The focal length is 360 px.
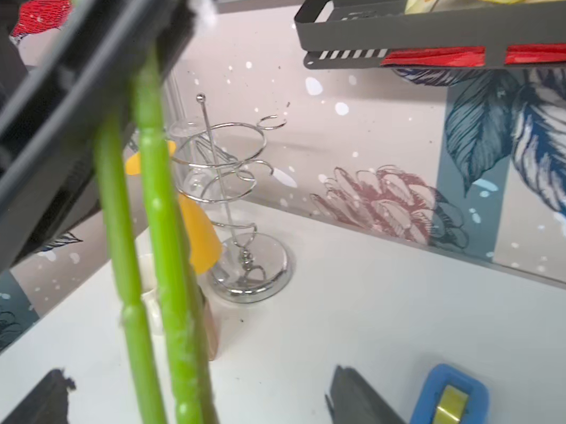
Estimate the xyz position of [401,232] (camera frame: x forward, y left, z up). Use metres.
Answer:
(0.720, -0.202, -0.032)

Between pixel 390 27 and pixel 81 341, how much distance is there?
60.2 centimetres

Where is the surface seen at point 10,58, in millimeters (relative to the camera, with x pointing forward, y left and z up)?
(70, 64, 34)

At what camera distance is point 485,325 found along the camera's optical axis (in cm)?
55.6

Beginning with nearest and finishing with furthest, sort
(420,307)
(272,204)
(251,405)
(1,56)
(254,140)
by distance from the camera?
(1,56), (251,405), (420,307), (254,140), (272,204)

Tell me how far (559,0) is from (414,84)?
0.261m

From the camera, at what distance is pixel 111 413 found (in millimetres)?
465

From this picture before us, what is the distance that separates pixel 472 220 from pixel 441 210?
0.043m

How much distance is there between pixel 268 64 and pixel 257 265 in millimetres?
346

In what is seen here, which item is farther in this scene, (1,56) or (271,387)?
(271,387)

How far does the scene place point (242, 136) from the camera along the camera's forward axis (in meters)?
0.789

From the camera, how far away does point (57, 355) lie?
530mm

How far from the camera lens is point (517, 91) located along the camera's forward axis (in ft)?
1.747

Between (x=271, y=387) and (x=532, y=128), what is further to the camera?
(x=532, y=128)

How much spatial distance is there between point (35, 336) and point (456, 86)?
0.759m

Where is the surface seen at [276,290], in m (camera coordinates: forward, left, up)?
(0.610, 0.017, -0.118)

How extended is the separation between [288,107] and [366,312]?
36.0cm

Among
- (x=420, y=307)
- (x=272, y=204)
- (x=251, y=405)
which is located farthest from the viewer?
(x=272, y=204)

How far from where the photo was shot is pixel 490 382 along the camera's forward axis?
497 millimetres

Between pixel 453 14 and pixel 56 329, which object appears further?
pixel 56 329

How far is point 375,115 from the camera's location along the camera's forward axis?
63.1 cm

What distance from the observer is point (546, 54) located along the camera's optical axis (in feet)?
1.191

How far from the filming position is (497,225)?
0.637m
